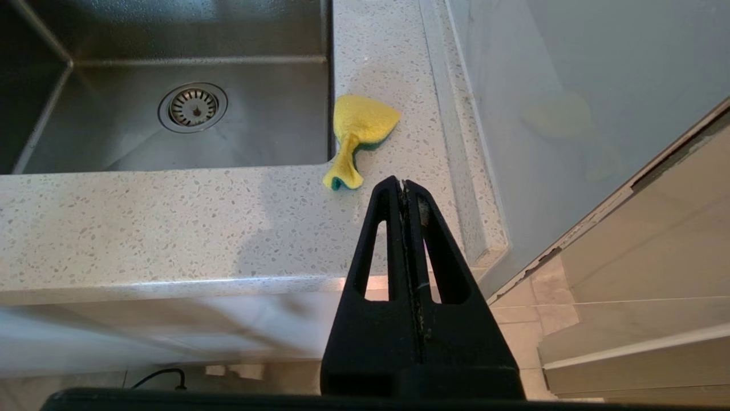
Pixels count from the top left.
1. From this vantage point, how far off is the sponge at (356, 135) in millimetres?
approximately 287 millimetres
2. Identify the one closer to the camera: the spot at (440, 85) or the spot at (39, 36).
the spot at (440, 85)
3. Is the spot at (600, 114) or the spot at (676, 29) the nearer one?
the spot at (676, 29)
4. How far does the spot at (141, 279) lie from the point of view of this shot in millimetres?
approximately 242 millimetres
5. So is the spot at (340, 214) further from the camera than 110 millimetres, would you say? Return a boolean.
true
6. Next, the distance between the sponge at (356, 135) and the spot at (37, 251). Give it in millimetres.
approximately 237 millimetres
